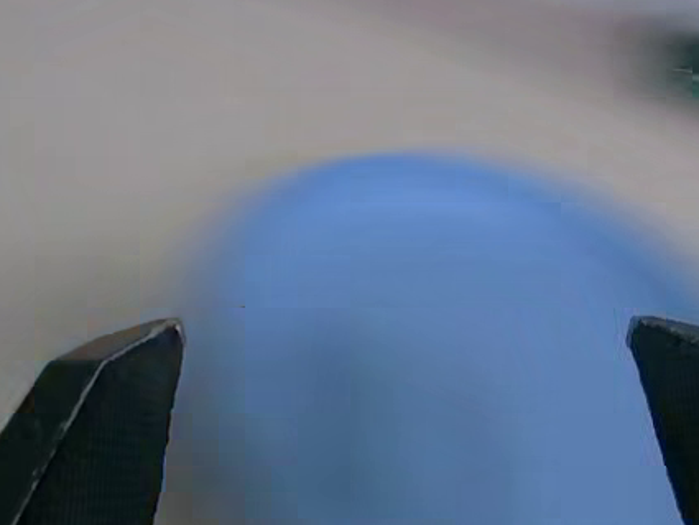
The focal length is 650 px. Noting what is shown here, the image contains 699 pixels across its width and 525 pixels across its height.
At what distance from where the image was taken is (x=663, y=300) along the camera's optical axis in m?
0.228

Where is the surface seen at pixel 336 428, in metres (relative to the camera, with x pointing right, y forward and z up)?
(-0.003, 0.157, -0.040)

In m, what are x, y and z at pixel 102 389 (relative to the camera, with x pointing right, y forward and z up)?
(-0.028, 0.073, -0.014)

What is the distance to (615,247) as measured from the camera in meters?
0.244

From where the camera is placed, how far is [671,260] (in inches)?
10.09

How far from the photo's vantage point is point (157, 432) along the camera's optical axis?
8.5 cm

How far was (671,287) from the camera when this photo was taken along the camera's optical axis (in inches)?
9.20

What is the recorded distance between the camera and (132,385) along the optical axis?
0.263 ft

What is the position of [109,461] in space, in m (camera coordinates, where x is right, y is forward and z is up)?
(-0.027, 0.072, -0.022)

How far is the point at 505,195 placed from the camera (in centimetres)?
24.5

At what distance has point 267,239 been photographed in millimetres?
202

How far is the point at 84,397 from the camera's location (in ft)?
0.225
